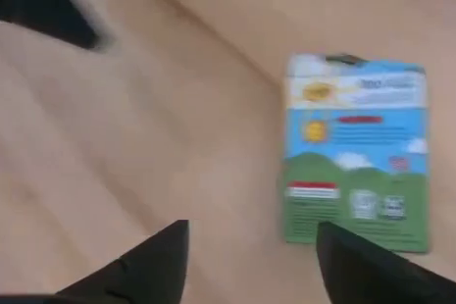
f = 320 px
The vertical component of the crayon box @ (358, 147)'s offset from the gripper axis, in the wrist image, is 1.2 centimeters up.
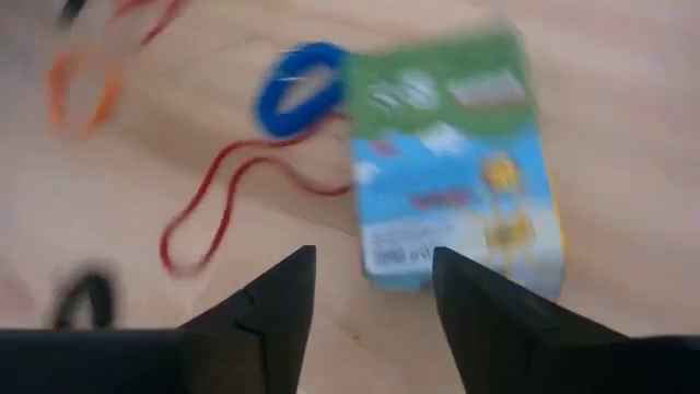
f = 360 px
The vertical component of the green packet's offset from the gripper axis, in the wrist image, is 2.0 centimeters up.
